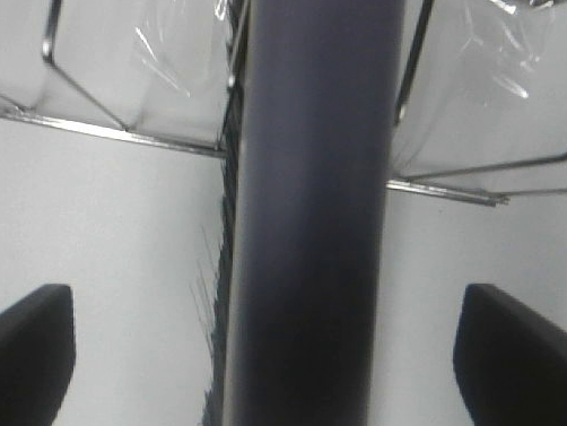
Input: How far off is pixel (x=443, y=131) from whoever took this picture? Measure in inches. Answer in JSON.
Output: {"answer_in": 8.8}
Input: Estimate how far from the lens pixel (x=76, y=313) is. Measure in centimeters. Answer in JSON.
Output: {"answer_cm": 21.6}
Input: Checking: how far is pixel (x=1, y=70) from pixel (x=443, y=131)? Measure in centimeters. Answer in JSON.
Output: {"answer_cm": 16.9}
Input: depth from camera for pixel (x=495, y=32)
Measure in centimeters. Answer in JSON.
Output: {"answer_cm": 22.1}
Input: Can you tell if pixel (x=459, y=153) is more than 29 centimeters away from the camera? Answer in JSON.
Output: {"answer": false}
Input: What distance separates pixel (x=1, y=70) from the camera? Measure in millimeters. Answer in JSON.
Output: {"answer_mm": 205}
